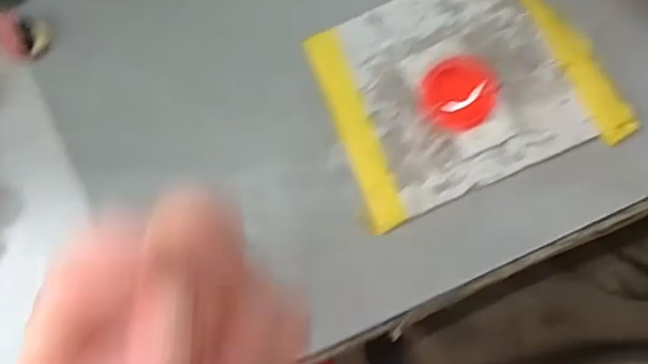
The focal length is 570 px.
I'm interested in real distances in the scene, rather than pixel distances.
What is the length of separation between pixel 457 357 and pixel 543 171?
6.27 inches

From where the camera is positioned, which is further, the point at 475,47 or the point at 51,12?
the point at 51,12

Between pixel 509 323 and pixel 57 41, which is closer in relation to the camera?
pixel 57 41

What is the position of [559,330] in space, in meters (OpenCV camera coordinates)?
(0.142, 0.089, 0.329)

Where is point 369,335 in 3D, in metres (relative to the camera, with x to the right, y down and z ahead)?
(0.021, 0.067, 0.249)

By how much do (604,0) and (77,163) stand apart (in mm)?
242

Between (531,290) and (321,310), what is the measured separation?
152 mm

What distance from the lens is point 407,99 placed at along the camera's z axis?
0.799ft

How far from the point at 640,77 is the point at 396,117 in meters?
0.100

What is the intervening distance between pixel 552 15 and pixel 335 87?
0.317ft

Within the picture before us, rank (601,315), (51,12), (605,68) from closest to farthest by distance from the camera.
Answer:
(605,68)
(51,12)
(601,315)

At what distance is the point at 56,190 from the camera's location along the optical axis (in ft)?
0.894

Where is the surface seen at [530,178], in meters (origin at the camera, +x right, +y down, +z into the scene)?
(0.088, -0.001, 0.233)

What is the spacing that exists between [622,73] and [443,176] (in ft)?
0.276

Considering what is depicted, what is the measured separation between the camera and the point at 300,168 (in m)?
0.274

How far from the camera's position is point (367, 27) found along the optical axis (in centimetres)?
25.1

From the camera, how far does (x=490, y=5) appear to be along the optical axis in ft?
0.781

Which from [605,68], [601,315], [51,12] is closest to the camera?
[605,68]

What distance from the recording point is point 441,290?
0.242 metres

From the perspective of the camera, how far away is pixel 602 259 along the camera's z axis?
0.350 metres

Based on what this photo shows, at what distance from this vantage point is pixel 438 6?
244 mm

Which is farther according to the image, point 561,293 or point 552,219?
point 561,293

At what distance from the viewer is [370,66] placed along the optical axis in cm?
24.9
